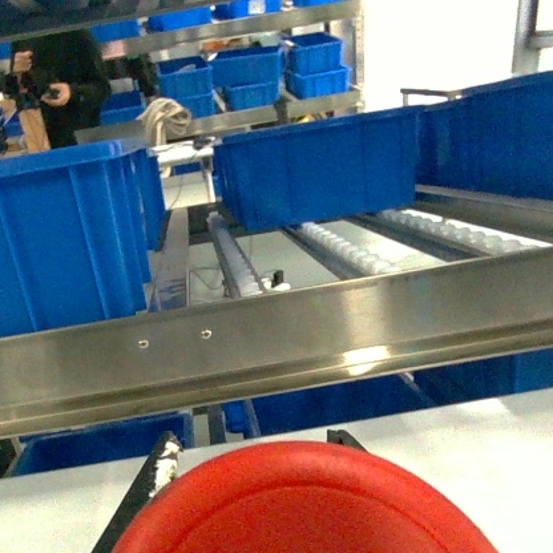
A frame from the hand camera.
<question>Estimate the large blue bin at [338, 166]'s real width, not how big it looks in the image. In millimeters, please. Tell me briefly.</question>
<answer>About 168 mm.</answer>
<question>I'd like the real length of the large blue bin at [338, 166], please. In millimeters, please. Answer in a sentence.</question>
<answer>That's around 340 mm.</answer>
<question>How far does the camera sit from the large blue bin at [338, 166] in millimeters? Tell me briefly.</question>
<answer>935 mm.</answer>
